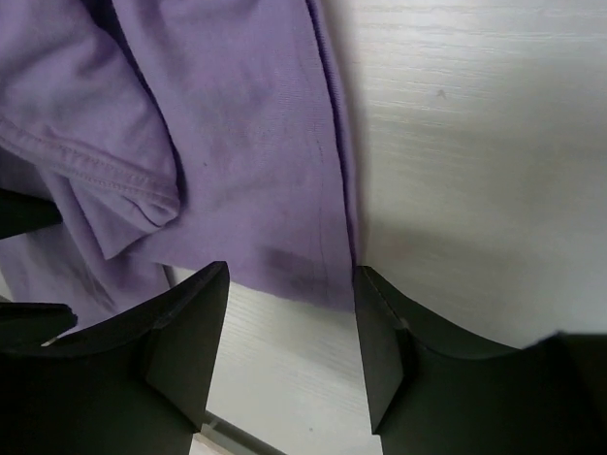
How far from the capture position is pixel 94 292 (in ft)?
0.793

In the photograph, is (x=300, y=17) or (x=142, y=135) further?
(x=142, y=135)

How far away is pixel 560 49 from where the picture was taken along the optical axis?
0.313 ft

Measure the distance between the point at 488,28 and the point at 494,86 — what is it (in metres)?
0.015

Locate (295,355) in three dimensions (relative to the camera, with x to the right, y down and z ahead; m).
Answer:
(-0.004, 0.067, 0.197)

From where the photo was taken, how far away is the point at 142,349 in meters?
0.075

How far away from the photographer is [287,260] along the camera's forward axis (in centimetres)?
17.0

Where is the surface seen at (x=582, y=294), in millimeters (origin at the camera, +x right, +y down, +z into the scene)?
(88, 21, 118)

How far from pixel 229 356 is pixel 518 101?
196 mm

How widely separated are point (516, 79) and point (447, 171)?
0.103 ft

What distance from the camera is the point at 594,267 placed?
113 millimetres

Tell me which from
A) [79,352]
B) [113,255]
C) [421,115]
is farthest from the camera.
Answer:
[113,255]

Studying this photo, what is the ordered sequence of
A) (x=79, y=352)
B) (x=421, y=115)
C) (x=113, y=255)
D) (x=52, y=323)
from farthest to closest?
(x=113, y=255) → (x=52, y=323) → (x=421, y=115) → (x=79, y=352)

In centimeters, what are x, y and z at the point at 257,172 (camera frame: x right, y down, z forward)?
(-1.9, -2.2, 15.4)

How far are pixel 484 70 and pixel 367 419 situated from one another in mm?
169

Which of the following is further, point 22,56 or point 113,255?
point 113,255

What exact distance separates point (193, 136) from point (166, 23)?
0.135 feet

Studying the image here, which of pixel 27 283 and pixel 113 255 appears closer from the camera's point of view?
pixel 113 255

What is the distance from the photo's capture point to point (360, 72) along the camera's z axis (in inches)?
4.75

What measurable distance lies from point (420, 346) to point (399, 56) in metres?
0.085

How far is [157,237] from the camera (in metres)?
0.201

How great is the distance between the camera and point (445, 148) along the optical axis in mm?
118

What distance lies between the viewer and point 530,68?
0.100 meters
